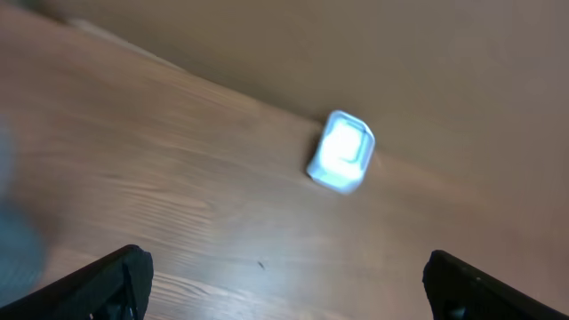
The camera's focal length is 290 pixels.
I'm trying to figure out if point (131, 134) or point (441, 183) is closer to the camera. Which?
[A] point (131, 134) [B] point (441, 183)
A

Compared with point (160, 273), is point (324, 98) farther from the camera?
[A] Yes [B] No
A

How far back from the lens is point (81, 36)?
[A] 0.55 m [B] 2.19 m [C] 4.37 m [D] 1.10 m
A

